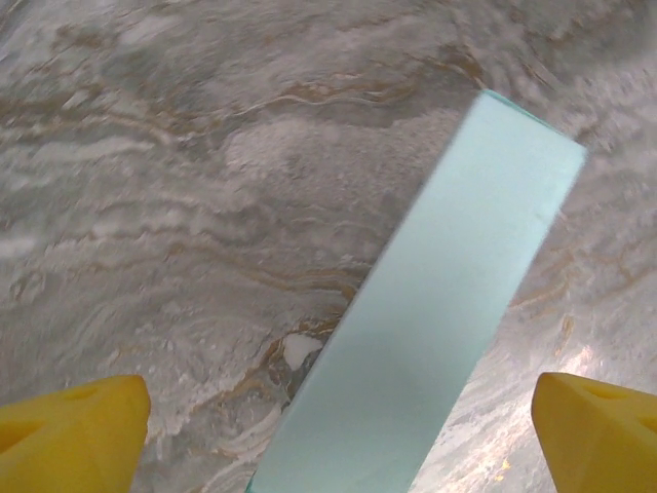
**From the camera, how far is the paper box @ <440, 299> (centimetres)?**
Roughly 12.8 cm from the viewpoint.

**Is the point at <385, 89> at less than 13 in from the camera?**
Yes

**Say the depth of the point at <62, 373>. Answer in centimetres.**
It's 22.2 cm away.

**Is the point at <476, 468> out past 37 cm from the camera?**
No

